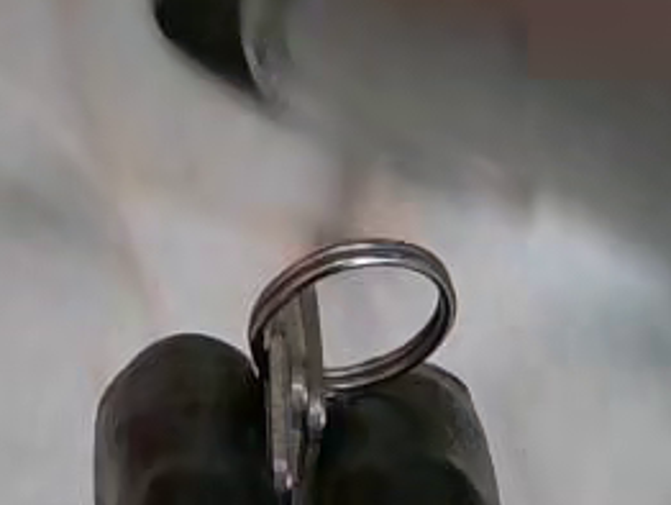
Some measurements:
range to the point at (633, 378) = 0.733 m
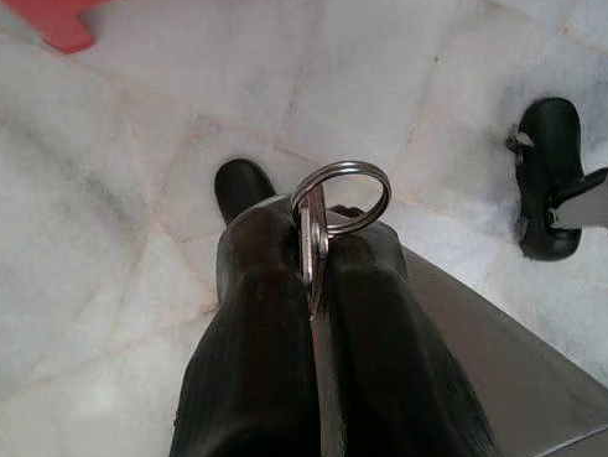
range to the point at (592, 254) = 0.677 m
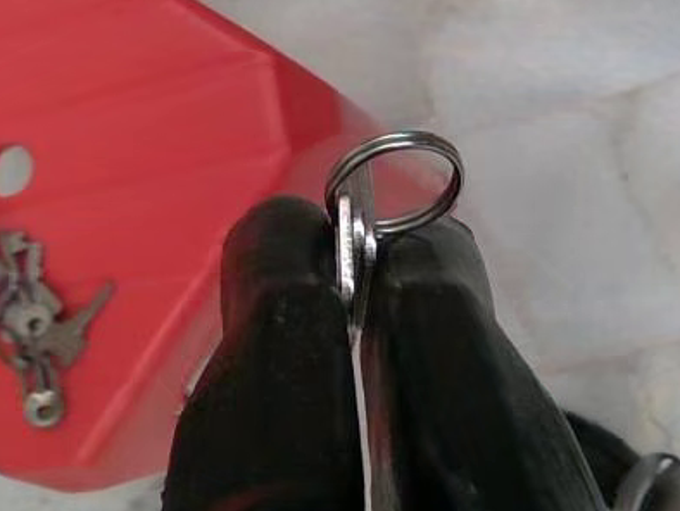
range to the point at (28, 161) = 0.385 m
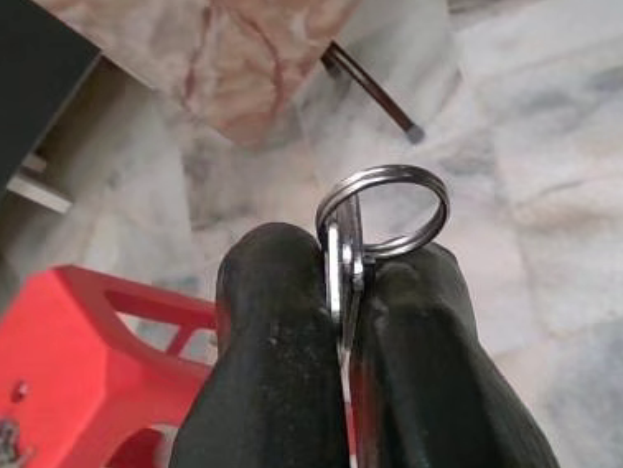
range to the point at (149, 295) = 1.009 m
